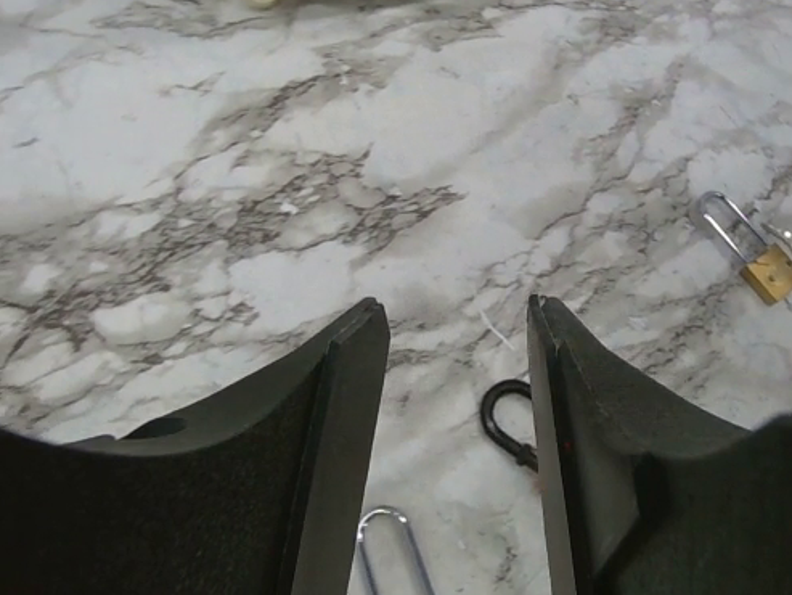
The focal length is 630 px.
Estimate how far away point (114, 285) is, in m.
0.284
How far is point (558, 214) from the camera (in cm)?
35.4
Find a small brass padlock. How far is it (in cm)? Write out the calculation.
Pixel: (771, 272)
Endpoints: (704, 197), (789, 293)
Apparent size = sqrt((789 - 704)^2 + (293 - 197)^2) = 128 px
Physical size: about 7.4 cm
Distance from the camera = focal length * physical size / apparent size = 630 * 7.4 / 128 = 36.4 cm
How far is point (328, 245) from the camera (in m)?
0.316
